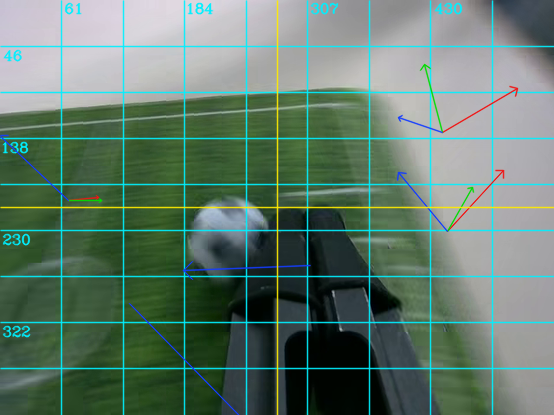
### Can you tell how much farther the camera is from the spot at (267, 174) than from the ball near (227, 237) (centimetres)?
4.0 cm.

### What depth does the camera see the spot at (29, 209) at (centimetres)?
13.4 cm.

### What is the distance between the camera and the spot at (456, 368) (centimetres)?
9.7 cm.

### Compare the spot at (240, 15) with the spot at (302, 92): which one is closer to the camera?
The spot at (302, 92).

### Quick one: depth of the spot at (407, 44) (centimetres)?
18.9 cm.

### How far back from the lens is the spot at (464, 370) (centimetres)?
9.7 cm.

